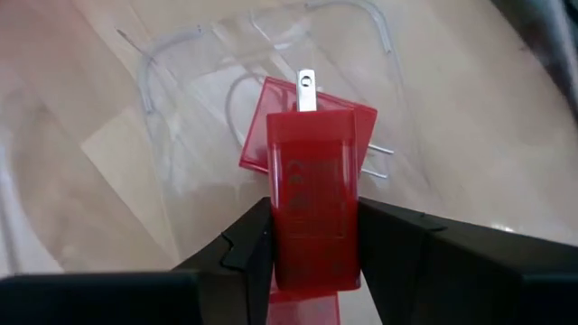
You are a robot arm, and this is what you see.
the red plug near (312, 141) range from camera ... 9.2 centimetres
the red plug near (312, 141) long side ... 7.9 centimetres
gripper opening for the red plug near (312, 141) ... 2.7 centimetres
